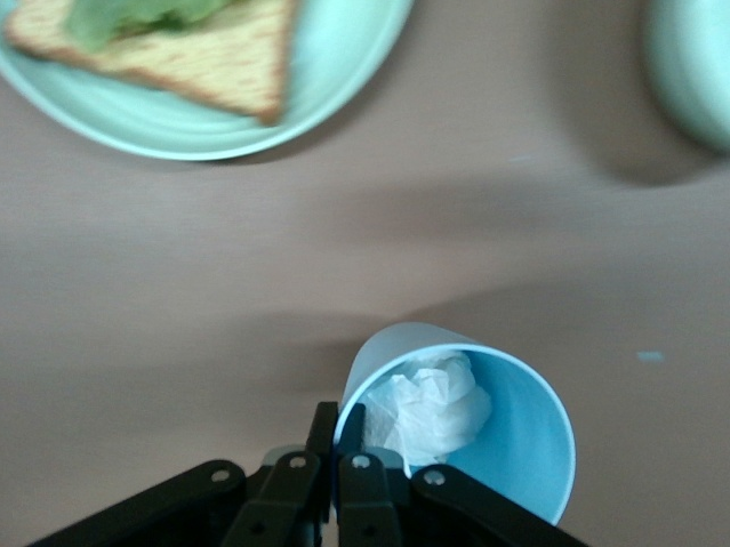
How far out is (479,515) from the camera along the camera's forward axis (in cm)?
9.5

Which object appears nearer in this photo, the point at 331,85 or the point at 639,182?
the point at 331,85

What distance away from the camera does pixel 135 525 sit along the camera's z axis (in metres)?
0.092

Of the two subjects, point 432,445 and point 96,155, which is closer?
point 432,445

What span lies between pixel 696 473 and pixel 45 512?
14.94 inches

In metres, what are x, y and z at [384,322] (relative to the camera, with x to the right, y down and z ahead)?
(0.010, 0.026, 0.239)

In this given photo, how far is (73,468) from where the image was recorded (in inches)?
9.72

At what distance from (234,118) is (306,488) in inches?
6.75

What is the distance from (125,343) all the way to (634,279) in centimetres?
27.8

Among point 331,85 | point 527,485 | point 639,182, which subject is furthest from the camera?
point 639,182

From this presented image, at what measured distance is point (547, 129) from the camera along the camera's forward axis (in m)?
0.225

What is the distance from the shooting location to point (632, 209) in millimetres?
232

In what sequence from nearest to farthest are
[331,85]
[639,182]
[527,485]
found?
[527,485] → [331,85] → [639,182]

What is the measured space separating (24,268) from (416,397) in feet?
0.692

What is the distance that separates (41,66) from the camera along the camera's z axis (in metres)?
0.198

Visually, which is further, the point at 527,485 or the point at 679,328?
the point at 679,328

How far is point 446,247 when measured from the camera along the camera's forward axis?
0.764ft

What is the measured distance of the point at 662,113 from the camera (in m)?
0.225

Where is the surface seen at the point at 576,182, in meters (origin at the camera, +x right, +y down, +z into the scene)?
(0.110, -0.048, 0.229)

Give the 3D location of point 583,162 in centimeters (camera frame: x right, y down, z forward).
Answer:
(11.3, -5.7, 22.8)

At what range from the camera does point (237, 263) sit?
0.758 ft

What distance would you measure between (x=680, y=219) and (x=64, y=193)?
321mm

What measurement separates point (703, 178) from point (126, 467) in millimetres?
352
